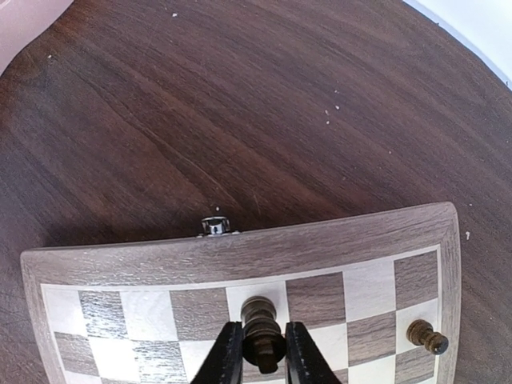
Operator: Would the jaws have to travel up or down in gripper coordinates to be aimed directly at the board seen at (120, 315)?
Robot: down
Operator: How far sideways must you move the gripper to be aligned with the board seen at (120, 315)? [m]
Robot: 0.081 metres left
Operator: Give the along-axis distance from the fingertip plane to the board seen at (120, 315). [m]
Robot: ~0.027 metres
